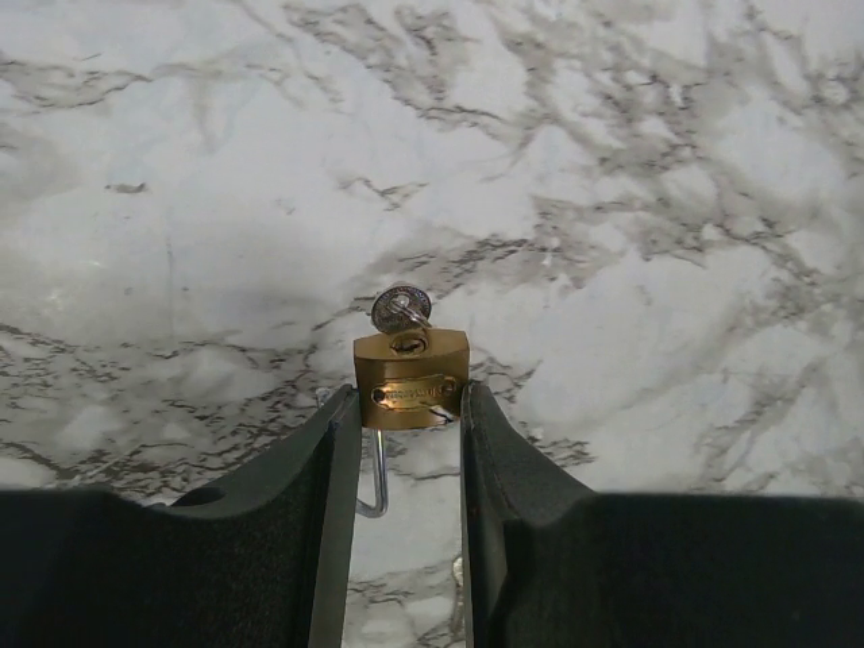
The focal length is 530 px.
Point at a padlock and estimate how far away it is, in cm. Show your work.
Location: (412, 371)
Endpoints: (358, 384), (468, 372)
Apparent size = √((468 − 358)² + (384 − 372)²) = 111 px
Physical size ≈ 2.9 cm
Depth = focal length × physical size ÷ apparent size = 530 × 2.9 ÷ 111 = 13.8 cm
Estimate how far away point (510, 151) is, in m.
0.220
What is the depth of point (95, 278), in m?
0.154
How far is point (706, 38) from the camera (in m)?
0.272
